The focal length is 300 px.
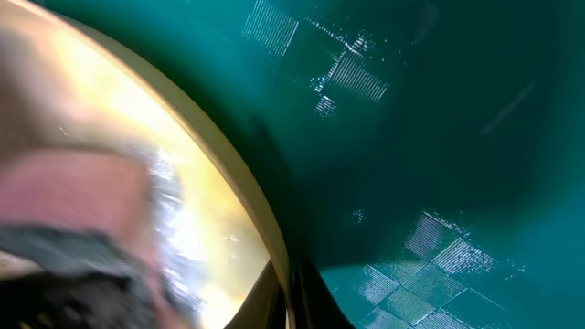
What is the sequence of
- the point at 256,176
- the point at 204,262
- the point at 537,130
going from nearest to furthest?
the point at 537,130 → the point at 256,176 → the point at 204,262

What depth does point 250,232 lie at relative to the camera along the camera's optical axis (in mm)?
98

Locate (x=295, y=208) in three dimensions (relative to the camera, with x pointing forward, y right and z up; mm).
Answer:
(90, 2, -14)

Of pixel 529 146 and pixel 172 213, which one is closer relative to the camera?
pixel 529 146

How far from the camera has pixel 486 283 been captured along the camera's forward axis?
0.267ft

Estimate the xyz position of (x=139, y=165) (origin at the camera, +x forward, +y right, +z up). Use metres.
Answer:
(0.102, -0.052, -0.001)

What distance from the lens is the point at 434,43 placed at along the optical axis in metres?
0.06

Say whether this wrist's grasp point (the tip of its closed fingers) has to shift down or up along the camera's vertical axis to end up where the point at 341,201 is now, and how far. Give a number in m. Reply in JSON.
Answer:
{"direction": "up", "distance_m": 0.024}

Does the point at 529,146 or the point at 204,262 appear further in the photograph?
the point at 204,262

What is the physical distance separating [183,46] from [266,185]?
45 mm

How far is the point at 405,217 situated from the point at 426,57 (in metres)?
0.04

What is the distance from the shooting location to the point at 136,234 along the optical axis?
11.5 cm

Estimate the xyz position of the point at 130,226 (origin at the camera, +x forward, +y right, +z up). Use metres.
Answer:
(0.115, -0.062, -0.025)

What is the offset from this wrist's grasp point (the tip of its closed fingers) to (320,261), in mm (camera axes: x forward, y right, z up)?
(1, 10, 3)

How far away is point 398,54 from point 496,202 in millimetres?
43

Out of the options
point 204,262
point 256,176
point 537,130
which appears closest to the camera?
point 537,130

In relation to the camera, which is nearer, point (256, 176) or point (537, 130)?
point (537, 130)

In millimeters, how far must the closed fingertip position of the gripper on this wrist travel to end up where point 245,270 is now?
19

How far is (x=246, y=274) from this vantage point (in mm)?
106

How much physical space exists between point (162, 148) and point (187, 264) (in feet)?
0.15

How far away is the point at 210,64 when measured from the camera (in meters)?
0.08

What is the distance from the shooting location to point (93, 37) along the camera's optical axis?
8.5 cm

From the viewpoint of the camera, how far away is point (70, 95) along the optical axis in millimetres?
100

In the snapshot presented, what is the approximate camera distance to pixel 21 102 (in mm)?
108

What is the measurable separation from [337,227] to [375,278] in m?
0.02

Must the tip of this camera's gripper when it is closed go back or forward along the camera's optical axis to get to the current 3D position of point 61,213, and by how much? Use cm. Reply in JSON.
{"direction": "forward", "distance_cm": 3.3}

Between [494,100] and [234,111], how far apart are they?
0.06 meters
